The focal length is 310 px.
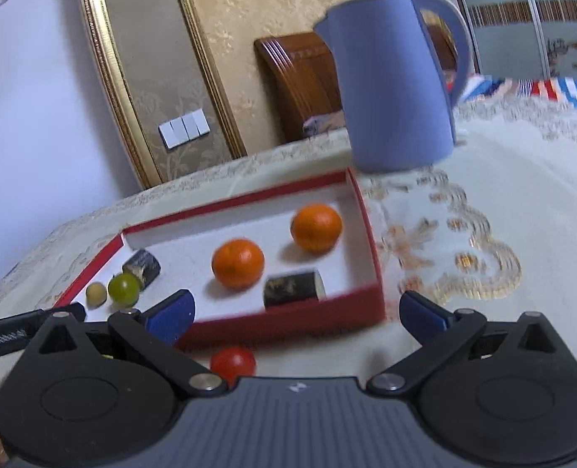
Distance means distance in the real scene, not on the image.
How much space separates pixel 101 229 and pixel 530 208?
0.708m

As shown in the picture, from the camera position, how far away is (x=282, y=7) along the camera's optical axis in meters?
1.180

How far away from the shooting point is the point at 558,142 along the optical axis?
11.55 inches

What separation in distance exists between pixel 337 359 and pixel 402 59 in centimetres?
33.3

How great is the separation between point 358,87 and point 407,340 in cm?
31.3

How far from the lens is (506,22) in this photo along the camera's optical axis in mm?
2066

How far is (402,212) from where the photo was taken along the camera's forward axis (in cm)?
28.3

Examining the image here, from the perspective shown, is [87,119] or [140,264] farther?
[87,119]

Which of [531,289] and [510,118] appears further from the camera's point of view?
[510,118]

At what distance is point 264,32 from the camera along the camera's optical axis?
3.804 ft

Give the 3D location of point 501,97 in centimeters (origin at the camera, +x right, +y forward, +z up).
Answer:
(50.5, 56.0, 31.7)

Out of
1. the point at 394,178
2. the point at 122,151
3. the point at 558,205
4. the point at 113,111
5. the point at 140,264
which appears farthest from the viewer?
the point at 122,151

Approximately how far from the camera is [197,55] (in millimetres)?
980

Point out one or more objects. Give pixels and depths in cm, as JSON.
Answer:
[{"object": "red-rimmed white tray", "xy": [238, 202], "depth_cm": 35.9}, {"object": "blue jug", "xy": [394, 90], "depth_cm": 33.1}, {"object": "red tomato", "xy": [233, 363], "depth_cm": 16.6}, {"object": "small tan fruit", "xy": [96, 294], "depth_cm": 29.5}, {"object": "green fruit", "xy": [124, 288], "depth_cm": 27.3}]

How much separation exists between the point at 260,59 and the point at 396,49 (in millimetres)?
1051

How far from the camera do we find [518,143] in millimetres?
330

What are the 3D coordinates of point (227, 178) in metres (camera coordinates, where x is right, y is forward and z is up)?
(-0.115, 0.576, 0.104)

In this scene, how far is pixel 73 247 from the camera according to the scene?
21.18 inches
